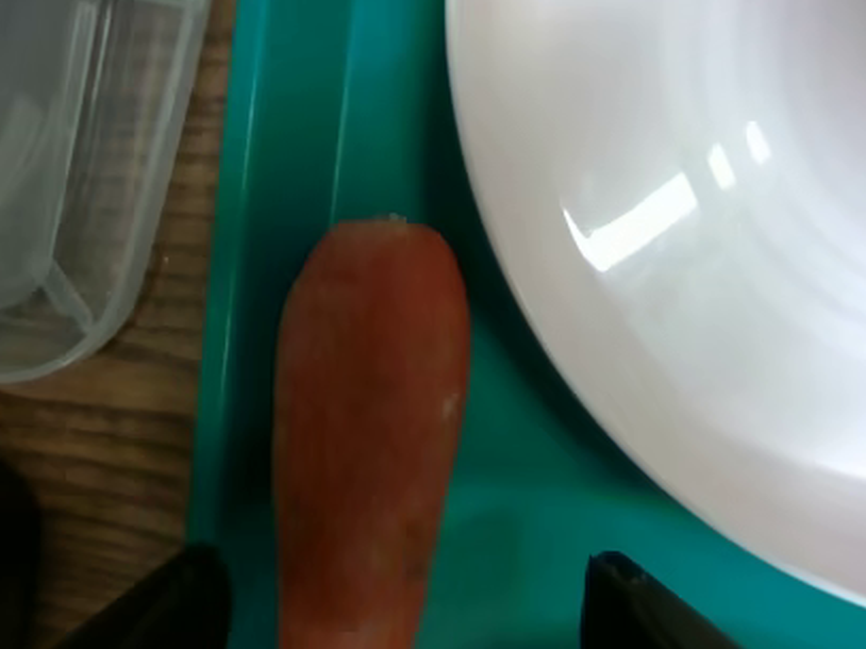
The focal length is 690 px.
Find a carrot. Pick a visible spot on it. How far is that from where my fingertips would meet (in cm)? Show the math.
Where the fingertips would meet: at (401, 581), depth ~ 9.5 cm
Carrot: at (371, 379), depth ~ 9.8 cm
Ahead = object depth - fingertip depth = 9.8 - 9.5 = 0.3 cm
Right of the fingertips ~ -0.4 cm
Down from the fingertips ~ -2.8 cm
Distance = sqrt(ahead**2 + right**2 + down**2) = sqrt(0.3**2 + (-0.4)**2 + (-2.8)**2) = 2.8 cm
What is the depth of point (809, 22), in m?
0.113
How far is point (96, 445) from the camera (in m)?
0.132
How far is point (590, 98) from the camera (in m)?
0.114
